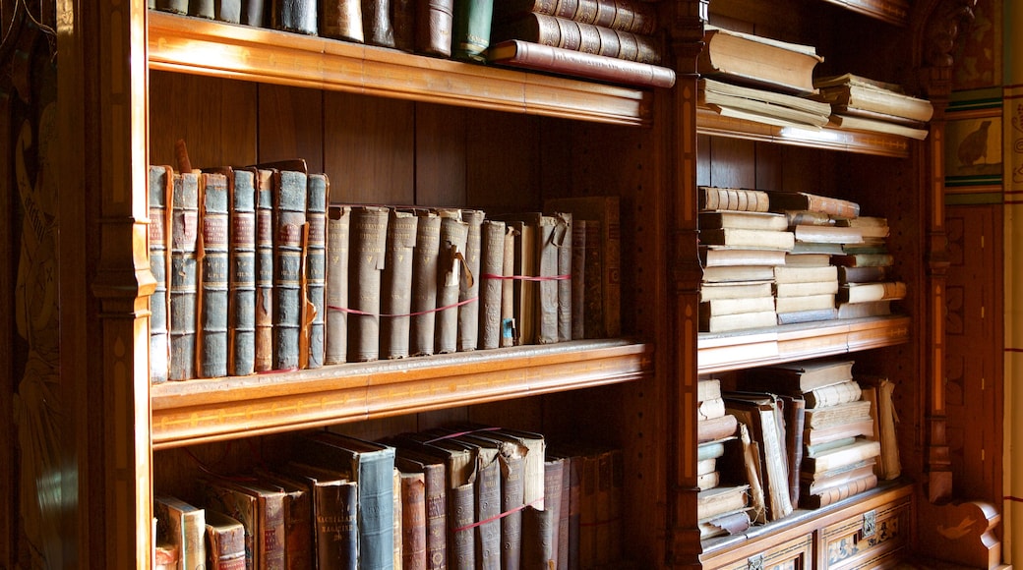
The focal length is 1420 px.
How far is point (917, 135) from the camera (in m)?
3.804
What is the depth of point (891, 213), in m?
3.946
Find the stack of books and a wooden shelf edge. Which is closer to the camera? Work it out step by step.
Stack of books: pixel (739, 258), depth: about 330.5 cm
Wooden shelf edge: pixel (384, 388), depth: about 255.2 cm
Depths: 255.2 < 330.5
Closer: wooden shelf edge
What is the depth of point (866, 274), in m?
3.796
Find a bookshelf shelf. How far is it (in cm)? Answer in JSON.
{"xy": [381, 72], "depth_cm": 252.7}
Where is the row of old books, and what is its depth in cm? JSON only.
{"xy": [362, 275], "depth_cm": 259.0}
